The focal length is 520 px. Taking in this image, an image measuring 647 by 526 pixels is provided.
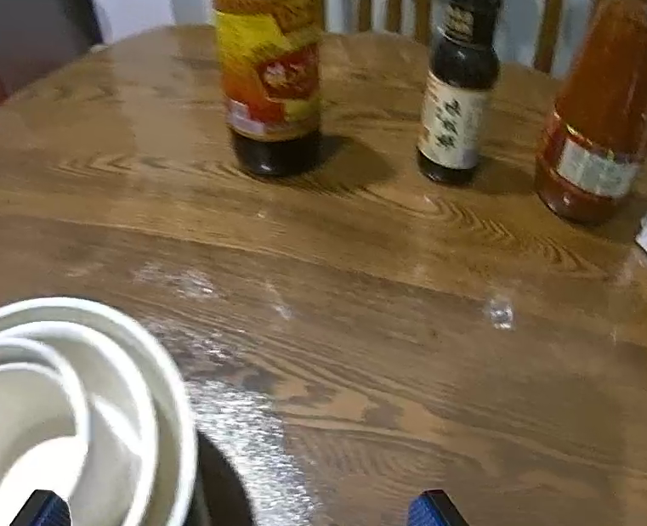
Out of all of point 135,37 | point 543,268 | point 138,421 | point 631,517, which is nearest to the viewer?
point 138,421

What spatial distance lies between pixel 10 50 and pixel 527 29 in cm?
125.1

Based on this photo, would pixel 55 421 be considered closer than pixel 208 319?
Yes

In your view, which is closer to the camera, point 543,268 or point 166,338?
point 166,338

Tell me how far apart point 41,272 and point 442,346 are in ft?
0.827

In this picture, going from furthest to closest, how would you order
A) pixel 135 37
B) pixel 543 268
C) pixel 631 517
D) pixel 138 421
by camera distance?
1. pixel 135 37
2. pixel 543 268
3. pixel 631 517
4. pixel 138 421

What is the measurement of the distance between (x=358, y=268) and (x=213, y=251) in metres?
0.088

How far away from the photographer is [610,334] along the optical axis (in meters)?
0.289

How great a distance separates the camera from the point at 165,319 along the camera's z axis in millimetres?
283

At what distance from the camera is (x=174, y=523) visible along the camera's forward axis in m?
0.142

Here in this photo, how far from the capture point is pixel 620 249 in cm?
33.8

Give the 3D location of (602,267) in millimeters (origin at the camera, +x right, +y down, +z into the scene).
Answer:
(192, -5, 325)

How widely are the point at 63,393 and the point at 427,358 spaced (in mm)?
181

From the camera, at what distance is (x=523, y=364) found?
0.272 meters

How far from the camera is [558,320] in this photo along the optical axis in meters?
0.293

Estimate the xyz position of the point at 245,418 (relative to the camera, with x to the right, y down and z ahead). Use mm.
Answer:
(-38, 76, 245)

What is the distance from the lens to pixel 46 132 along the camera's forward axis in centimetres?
41.7

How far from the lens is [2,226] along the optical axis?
33.6 cm

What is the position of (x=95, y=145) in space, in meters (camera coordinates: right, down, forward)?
(-0.183, -0.103, 0.398)

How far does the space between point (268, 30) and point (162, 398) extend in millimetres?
207

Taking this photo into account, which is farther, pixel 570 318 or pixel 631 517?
pixel 570 318

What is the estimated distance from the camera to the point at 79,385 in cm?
15.5

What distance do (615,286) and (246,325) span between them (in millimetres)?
242
